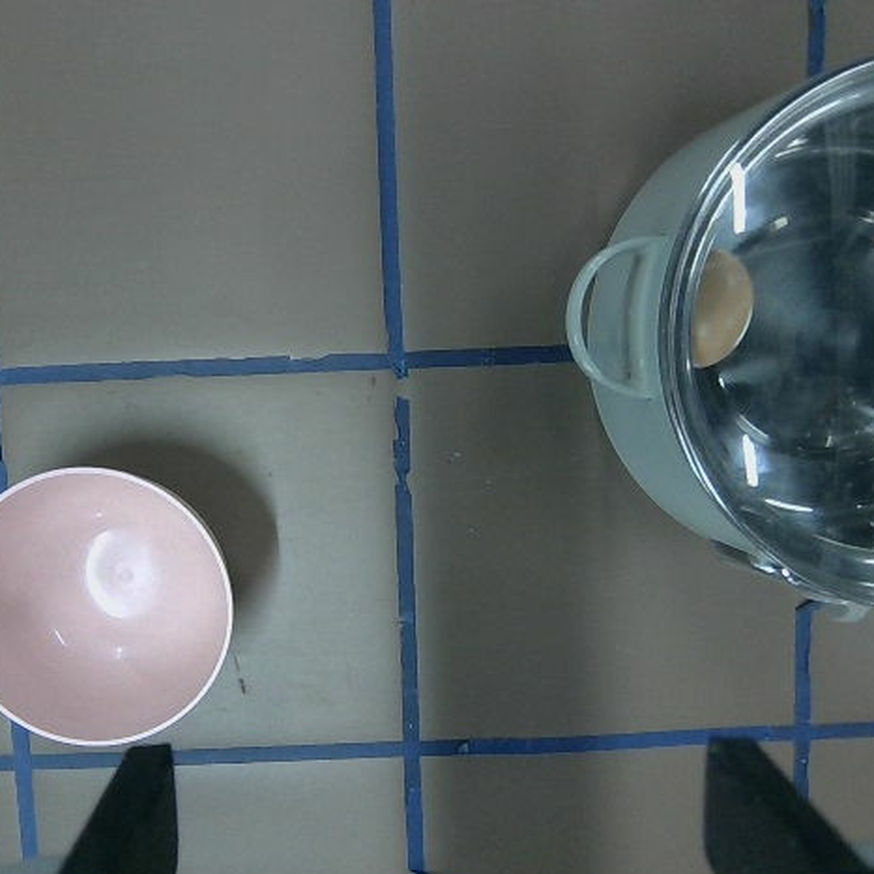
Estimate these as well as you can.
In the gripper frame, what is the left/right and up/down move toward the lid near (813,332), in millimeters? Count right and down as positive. (+228, -87)
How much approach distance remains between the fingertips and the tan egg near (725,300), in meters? 0.286
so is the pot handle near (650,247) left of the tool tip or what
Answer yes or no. No
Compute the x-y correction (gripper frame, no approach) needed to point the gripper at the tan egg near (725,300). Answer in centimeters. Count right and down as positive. (+16.4, -10.2)
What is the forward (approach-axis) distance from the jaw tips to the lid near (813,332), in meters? 0.326
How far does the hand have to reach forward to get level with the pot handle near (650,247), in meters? 0.240
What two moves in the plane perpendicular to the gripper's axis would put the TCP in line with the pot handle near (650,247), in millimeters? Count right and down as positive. (+111, -122)
